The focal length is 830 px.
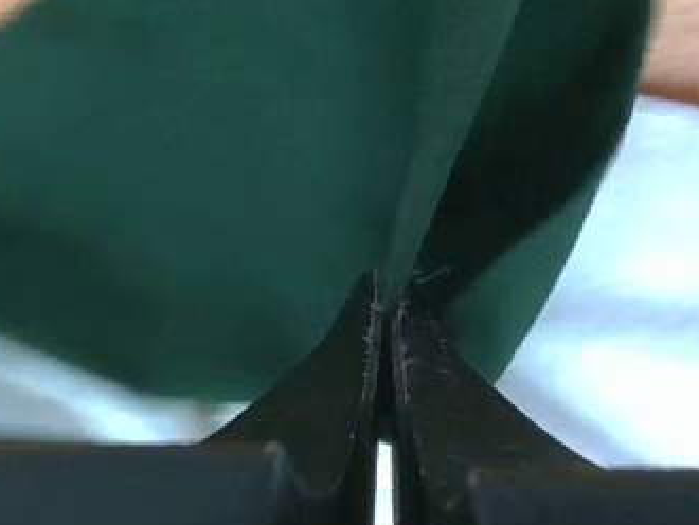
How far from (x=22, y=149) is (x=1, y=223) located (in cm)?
1.8

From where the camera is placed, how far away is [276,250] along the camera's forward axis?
0.618 ft

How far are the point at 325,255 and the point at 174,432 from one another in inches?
1.95

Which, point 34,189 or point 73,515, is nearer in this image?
point 73,515

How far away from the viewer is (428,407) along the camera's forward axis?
91 mm

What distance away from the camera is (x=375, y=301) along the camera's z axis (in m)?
0.134

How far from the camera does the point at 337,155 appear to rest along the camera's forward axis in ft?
0.599

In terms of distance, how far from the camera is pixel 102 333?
187mm

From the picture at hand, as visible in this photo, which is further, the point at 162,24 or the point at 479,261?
the point at 162,24

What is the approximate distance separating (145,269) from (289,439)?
118mm

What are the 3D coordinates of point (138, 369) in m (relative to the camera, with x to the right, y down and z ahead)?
(-0.046, 0.023, 0.185)

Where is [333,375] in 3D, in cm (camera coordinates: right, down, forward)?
(-0.2, 1.3, 10.0)

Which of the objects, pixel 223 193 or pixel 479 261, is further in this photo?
pixel 223 193

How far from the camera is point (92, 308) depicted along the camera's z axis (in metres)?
0.189

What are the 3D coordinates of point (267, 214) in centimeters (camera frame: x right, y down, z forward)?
(-1.8, -1.1, 18.8)

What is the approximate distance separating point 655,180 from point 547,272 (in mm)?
29

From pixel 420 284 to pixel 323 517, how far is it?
4.55 inches

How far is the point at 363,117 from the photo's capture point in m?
0.180

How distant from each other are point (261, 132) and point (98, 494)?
15.6 cm

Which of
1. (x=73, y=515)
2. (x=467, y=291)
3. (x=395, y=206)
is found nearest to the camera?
(x=73, y=515)

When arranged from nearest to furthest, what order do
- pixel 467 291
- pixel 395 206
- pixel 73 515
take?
pixel 73 515 < pixel 467 291 < pixel 395 206

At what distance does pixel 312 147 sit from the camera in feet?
0.601

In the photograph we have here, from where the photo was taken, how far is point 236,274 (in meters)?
0.190
